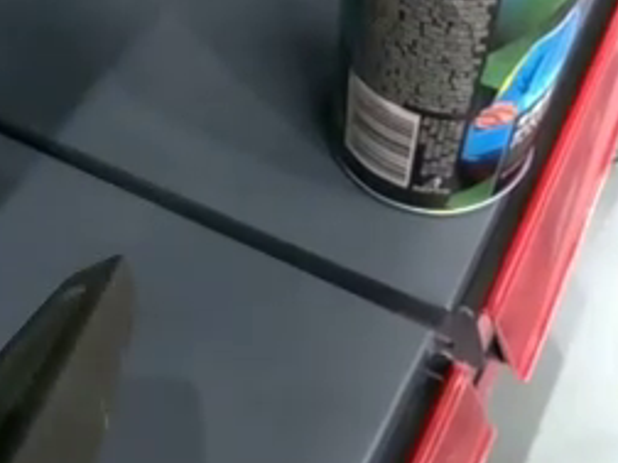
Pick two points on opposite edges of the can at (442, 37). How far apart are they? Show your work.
Real size ≈ 6.2 cm
Edges: (343, 32), (575, 44)
Apparent size = √((575 − 343)² + (44 − 32)²) = 232 px
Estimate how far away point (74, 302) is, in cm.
11.0
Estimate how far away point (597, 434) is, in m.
1.145
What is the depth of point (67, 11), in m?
0.284
